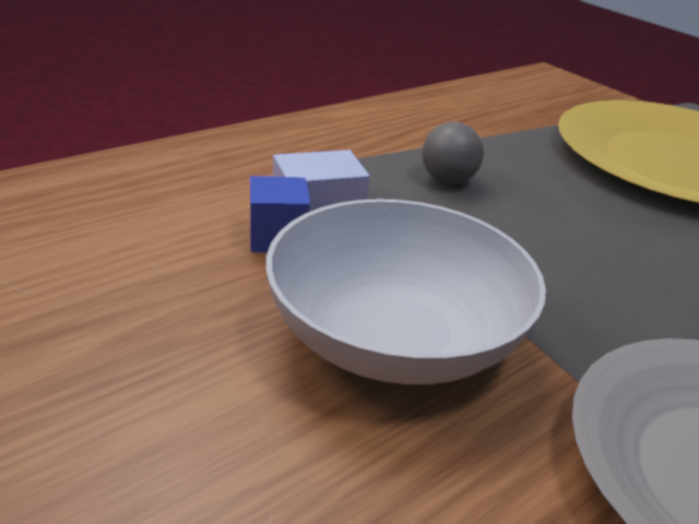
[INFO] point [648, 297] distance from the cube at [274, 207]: 270 mm
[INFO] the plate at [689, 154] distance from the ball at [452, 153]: 295 mm
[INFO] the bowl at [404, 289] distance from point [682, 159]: 395 mm
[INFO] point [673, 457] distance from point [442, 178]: 307 mm
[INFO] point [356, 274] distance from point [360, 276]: 3 mm
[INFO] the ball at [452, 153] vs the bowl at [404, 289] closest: The bowl
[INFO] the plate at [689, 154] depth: 718 mm
